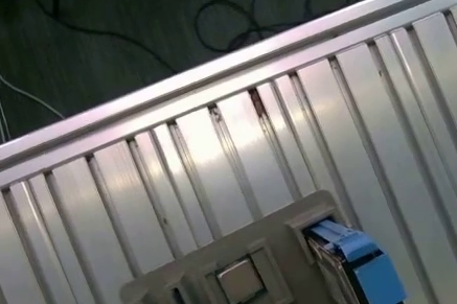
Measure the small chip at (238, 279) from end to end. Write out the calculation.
Actual size ≈ 3.3 cm
Opposite edges: (231, 264), (248, 298)
Size in the image = √((248 - 231)² + (298 - 264)²) = 38 px
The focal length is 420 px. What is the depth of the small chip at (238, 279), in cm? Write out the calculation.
Depth = focal length × actual size / size in the image = 420 × 3.3 / 38 = 36.5 cm
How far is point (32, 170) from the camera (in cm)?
37.1
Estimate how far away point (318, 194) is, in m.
0.373
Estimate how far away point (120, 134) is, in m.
0.376
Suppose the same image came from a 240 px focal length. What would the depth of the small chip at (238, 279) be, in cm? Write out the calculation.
Depth = focal length × actual size / size in the image = 240 × 3.3 / 38 = 20.8 cm
